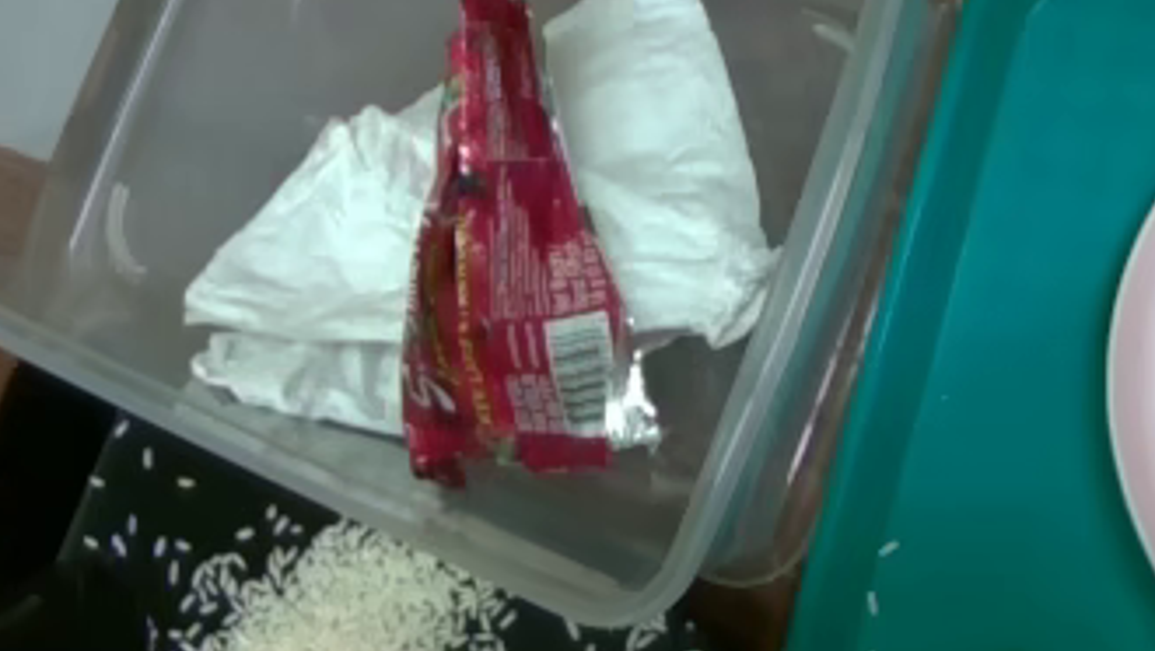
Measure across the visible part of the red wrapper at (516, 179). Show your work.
Physical size ≈ 12.3 cm
Edges: (516, 1), (516, 460)
Size in pixels = 460 - 1 = 459 px
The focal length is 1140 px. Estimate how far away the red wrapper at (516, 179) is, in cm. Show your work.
Depth = focal length × physical size / size in pixels = 1140 × 12.3 / 459 = 30.5 cm
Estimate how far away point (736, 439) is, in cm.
22.3
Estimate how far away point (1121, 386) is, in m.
0.28
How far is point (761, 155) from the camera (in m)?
0.34
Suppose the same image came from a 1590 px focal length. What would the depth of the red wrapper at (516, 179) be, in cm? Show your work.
Depth = focal length × physical size / size in pixels = 1590 × 12.3 / 459 = 42.6 cm
